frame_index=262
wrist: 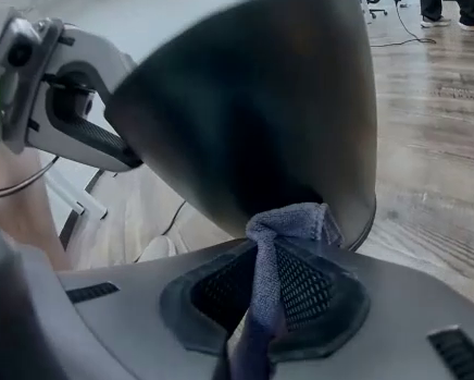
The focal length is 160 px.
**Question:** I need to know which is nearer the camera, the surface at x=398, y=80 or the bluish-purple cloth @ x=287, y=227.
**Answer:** the bluish-purple cloth @ x=287, y=227

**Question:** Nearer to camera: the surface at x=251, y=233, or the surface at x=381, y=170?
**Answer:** the surface at x=251, y=233

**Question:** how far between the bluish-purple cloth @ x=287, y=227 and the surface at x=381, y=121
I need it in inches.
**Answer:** approximately 13.7 inches

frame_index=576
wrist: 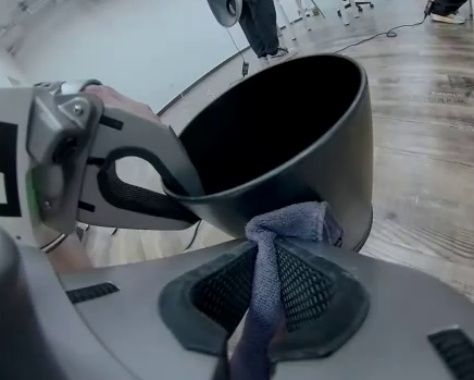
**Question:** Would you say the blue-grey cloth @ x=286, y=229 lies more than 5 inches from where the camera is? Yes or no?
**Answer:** no

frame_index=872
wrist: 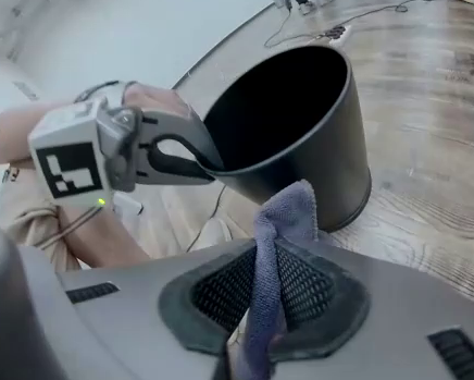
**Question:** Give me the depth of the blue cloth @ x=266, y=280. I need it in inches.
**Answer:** approximately 4.3 inches

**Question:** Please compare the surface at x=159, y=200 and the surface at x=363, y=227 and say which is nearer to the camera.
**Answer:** the surface at x=363, y=227

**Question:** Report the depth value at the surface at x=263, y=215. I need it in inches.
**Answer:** approximately 4.6 inches

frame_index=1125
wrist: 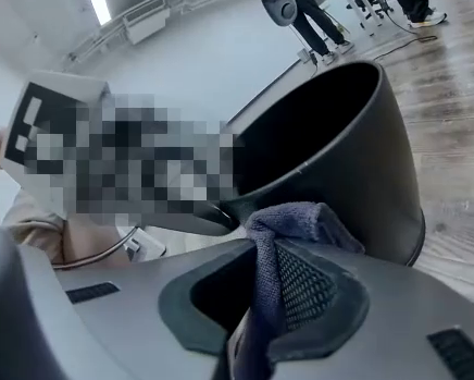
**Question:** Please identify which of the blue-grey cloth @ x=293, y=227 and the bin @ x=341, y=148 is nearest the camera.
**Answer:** the bin

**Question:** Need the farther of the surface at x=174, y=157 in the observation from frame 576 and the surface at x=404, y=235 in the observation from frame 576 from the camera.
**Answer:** the surface at x=404, y=235 in the observation from frame 576

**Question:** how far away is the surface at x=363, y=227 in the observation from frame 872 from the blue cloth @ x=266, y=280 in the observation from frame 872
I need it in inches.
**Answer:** approximately 9.7 inches

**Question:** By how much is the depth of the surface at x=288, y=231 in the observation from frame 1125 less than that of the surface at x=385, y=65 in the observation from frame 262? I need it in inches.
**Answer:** 9.2 inches

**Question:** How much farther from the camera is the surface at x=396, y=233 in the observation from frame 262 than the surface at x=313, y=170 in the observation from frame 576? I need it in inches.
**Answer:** 2.5 inches

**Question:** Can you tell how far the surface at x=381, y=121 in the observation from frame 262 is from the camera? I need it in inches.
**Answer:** approximately 9.7 inches

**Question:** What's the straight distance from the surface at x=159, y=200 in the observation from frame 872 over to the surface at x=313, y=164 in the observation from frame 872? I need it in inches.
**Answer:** approximately 34.3 inches

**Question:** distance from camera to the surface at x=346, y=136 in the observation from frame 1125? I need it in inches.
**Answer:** approximately 2.8 inches

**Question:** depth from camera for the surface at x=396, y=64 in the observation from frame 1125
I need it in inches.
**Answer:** approximately 14.7 inches

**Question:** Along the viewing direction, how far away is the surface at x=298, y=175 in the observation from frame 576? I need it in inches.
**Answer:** approximately 3.7 inches

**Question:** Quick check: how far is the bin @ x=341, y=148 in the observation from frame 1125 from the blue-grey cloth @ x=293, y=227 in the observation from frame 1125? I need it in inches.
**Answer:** approximately 2.3 inches

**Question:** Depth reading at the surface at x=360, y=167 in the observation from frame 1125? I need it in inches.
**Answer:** approximately 3.1 inches

